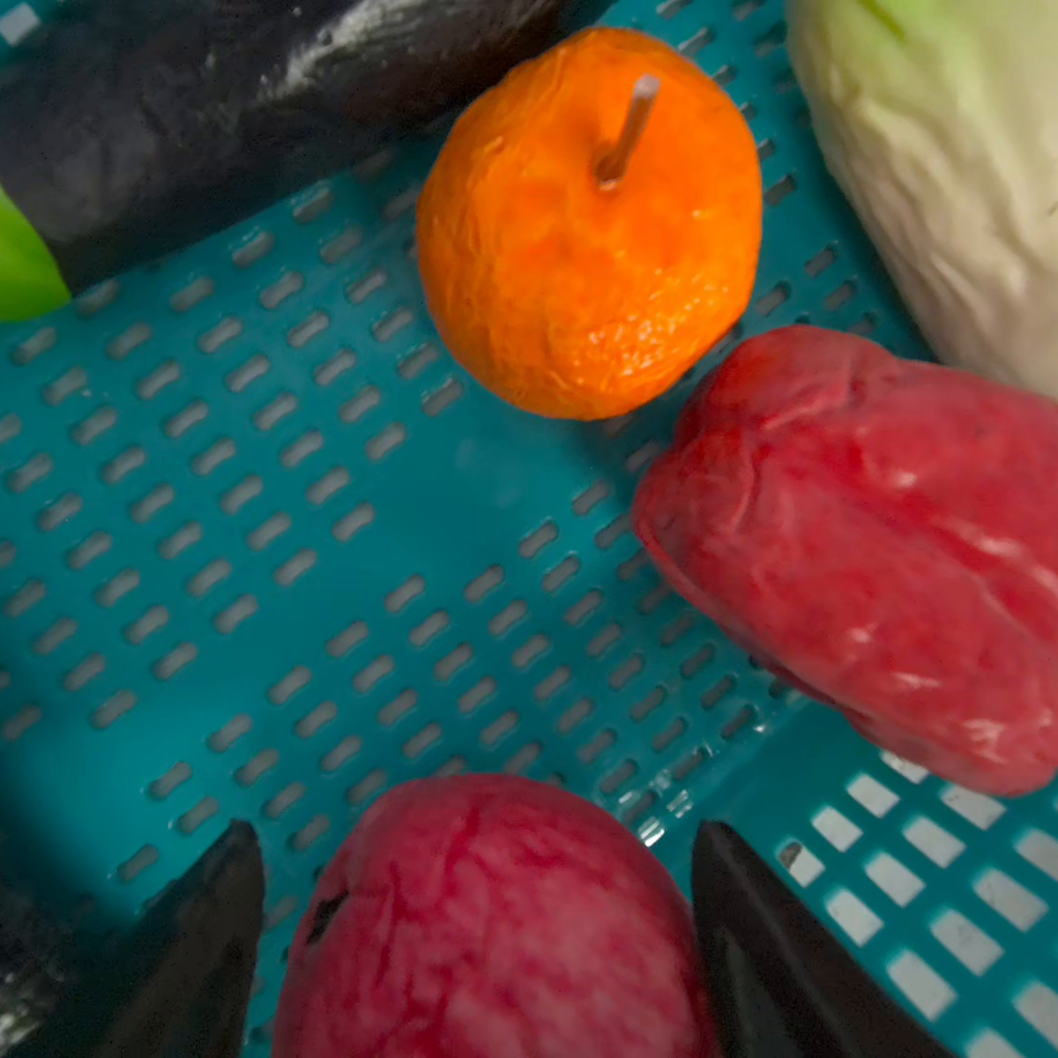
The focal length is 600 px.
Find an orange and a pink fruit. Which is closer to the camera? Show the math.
Orange: at (584, 284), depth ≈ 9.1 cm
Pink fruit: at (496, 927), depth ≈ 7.1 cm
Compare the depths: 7.1 < 9.1
Closer to the camera: pink fruit
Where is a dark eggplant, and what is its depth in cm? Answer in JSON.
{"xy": [156, 115], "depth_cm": 9.5}
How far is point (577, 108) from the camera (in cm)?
8.8
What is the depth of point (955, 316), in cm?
11.6
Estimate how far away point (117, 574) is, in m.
0.123
